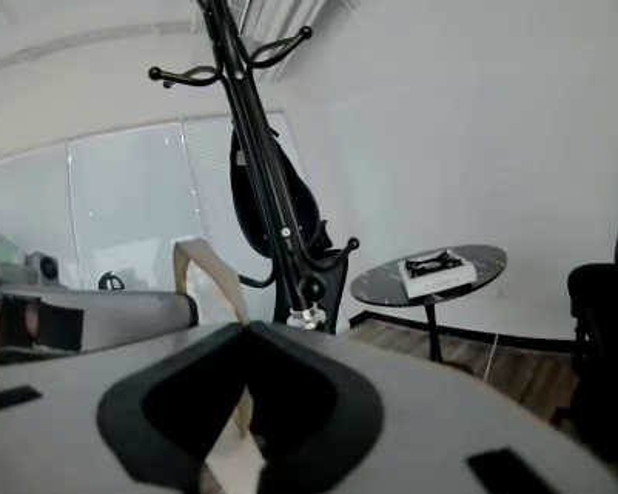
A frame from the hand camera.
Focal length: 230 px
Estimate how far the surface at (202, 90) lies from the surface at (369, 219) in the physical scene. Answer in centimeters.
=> 203.2
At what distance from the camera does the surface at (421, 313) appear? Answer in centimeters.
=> 200.8
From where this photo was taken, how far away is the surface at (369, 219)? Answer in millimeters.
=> 2146
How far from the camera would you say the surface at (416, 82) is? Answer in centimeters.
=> 134.9
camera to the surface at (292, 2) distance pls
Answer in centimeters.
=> 123.4
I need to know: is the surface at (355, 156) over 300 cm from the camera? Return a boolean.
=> false
